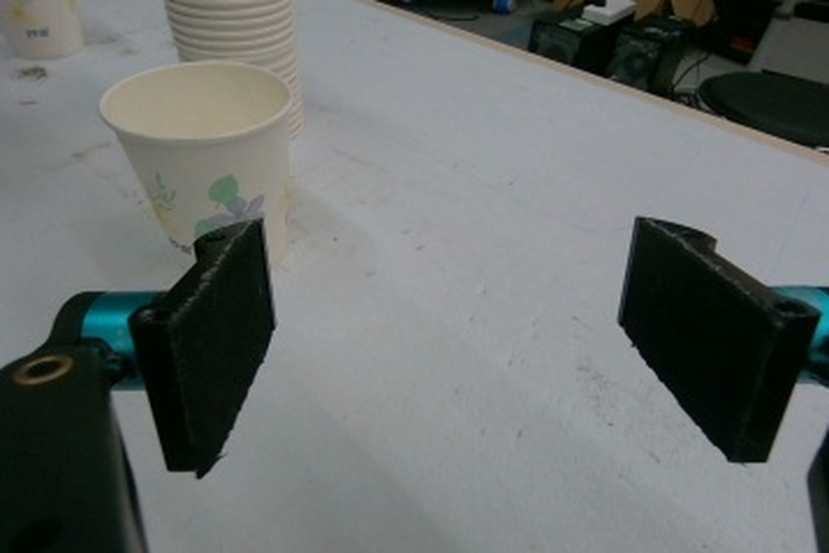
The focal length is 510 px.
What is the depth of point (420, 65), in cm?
44.3
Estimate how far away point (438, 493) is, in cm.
17.1
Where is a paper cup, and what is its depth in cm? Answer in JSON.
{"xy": [193, 114], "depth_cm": 23.0}
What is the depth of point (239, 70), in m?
0.224
